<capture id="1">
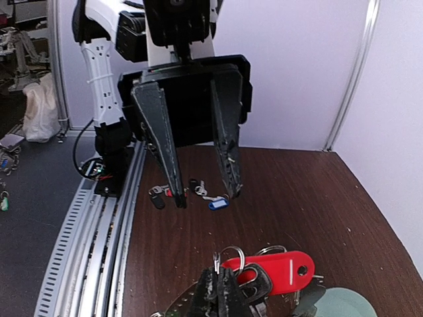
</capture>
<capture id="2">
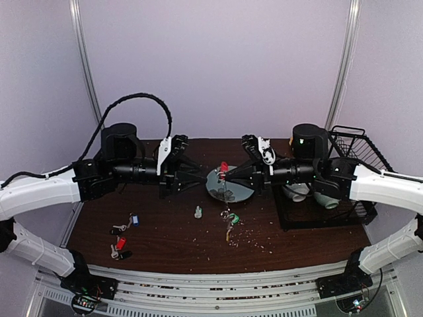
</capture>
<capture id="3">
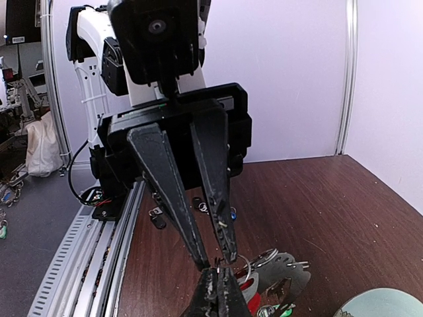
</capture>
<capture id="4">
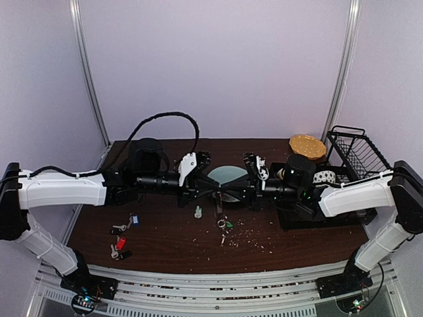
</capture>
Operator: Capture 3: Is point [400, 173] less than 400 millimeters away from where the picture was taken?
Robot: No.
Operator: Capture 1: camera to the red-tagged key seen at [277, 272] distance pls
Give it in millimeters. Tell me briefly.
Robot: Its depth is about 95 millimeters.
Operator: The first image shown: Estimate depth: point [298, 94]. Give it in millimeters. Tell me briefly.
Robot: 719 millimeters or so.
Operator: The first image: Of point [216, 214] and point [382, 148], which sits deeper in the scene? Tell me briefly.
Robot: The more distant is point [382, 148].
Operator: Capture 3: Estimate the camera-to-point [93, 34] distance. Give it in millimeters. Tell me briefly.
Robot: Roughly 279 millimeters.
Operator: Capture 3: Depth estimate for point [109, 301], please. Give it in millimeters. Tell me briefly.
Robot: I'd say 273 millimeters.
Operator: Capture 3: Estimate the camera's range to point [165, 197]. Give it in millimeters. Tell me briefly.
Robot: Roughly 104 millimeters from the viewpoint.
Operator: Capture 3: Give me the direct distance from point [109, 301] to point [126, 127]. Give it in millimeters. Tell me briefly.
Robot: roughly 307 millimeters
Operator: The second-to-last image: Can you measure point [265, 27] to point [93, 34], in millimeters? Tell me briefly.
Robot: Close to 503 millimeters.
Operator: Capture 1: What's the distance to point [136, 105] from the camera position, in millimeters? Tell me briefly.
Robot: It's 130 millimeters away.
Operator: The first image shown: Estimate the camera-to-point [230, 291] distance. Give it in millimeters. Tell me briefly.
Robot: That's 71 millimeters.
